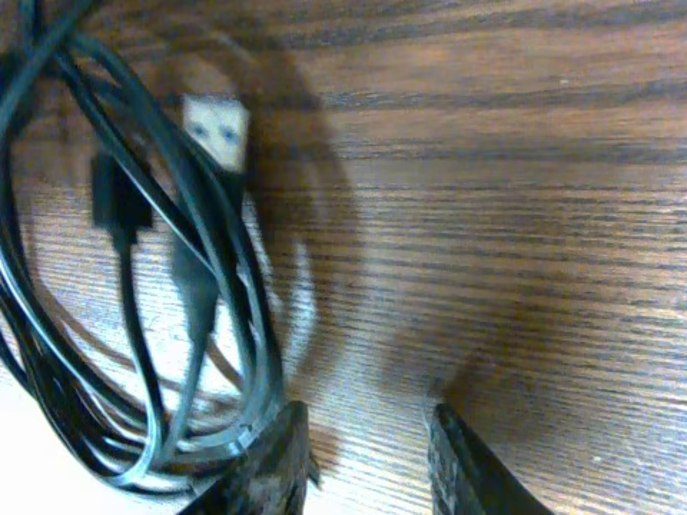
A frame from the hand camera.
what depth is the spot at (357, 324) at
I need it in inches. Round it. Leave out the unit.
4

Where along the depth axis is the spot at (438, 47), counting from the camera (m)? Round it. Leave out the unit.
0.08

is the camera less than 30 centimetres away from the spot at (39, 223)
yes

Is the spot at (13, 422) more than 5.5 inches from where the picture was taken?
yes

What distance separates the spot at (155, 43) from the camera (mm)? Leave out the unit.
108

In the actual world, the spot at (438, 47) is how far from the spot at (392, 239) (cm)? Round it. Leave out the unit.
4

